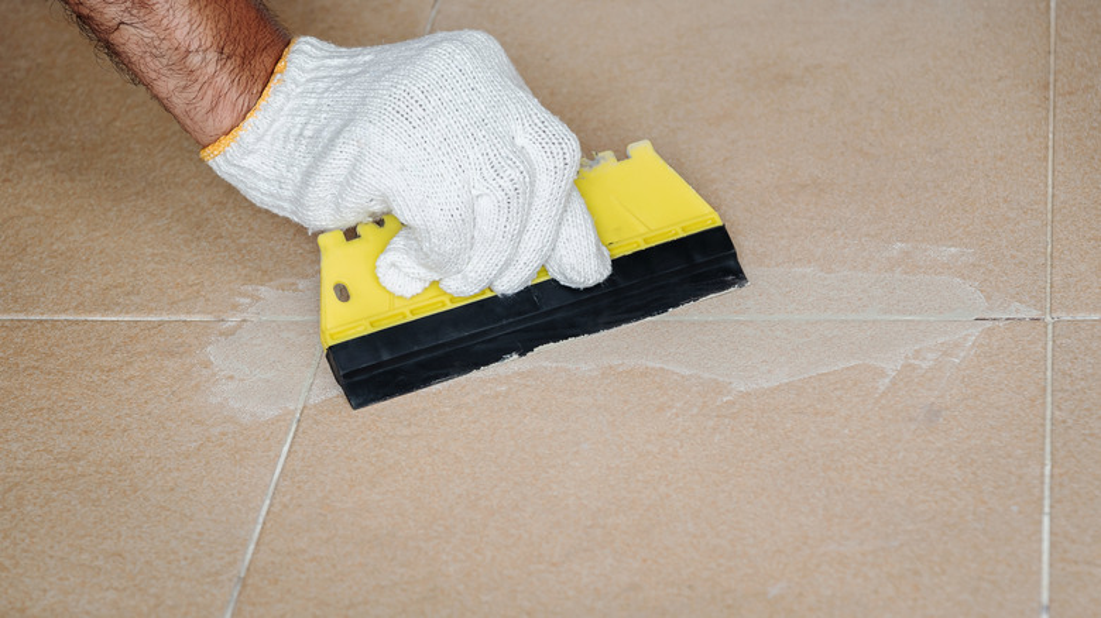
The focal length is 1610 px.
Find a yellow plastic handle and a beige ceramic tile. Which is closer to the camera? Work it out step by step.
Yellow plastic handle: pixel (611, 206), depth ≈ 74.0 cm
Beige ceramic tile: pixel (679, 479), depth ≈ 65.7 cm
Depths: 65.7 < 74.0
Answer: beige ceramic tile
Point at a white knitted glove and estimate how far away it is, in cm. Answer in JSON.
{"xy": [421, 161], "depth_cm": 66.8}
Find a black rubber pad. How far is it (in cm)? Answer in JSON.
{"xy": [532, 318], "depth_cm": 71.2}
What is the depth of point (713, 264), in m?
0.724
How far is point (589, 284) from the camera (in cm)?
70.7
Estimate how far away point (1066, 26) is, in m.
0.839
